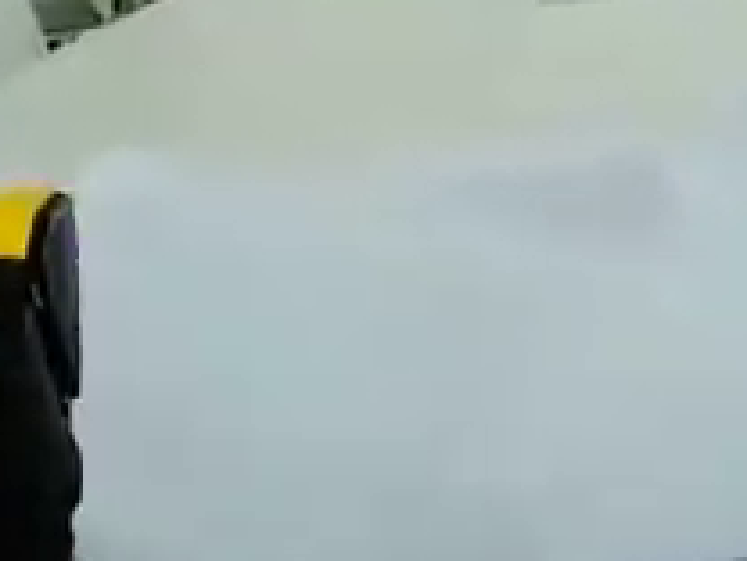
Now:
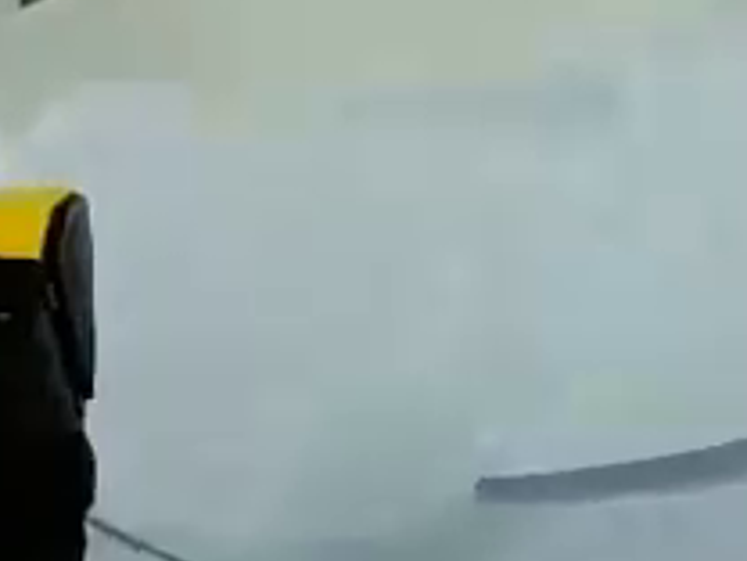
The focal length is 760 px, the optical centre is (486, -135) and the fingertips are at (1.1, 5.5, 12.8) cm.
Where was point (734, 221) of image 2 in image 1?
out of view
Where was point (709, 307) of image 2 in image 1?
out of view
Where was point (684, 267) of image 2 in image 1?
[728, 369]
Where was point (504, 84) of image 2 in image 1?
[547, 168]
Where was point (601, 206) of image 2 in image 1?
[643, 301]
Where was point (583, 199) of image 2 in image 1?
[626, 293]
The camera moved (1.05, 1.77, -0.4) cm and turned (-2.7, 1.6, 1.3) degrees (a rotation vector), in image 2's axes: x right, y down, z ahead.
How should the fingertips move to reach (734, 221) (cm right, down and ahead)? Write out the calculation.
Match in image 1: out of view, so can't triangulate
Depth by eye ~ 18.0 cm
Right of the camera ~ 6.7 cm
Down from the camera ~ 9.5 cm
Offset = (right, down, depth) - fingertips = (6.7, 9.5, 18.0) - (1.1, 5.5, 12.8) = (5.6, 4.0, 5.2) cm
Between the fingers? no
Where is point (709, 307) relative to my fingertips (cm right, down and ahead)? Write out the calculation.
Match in image 1: out of view, so can't triangulate
Depth by eye ~ 15.2 cm
Right of the camera ~ 5.3 cm
Down from the camera ~ 10.4 cm
Offset = (right, down, depth) - fingertips = (5.3, 10.4, 15.2) - (1.1, 5.5, 12.8) = (4.2, 4.9, 2.4) cm
Between the fingers? no
